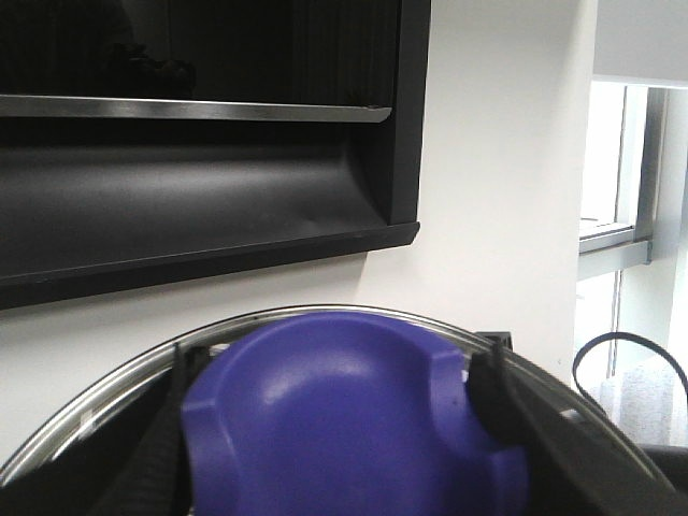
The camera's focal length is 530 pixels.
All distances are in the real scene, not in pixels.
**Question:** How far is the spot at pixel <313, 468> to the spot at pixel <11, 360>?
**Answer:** 38.8 cm

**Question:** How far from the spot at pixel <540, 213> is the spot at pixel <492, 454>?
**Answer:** 67.3 cm

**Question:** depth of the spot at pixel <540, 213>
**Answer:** 71.6 cm

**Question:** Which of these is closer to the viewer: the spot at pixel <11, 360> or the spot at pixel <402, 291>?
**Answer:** The spot at pixel <11, 360>

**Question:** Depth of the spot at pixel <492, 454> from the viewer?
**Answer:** 9.1 cm

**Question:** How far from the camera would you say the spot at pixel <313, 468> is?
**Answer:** 9.4 cm

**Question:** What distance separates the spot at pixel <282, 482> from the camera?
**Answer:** 9.1 cm

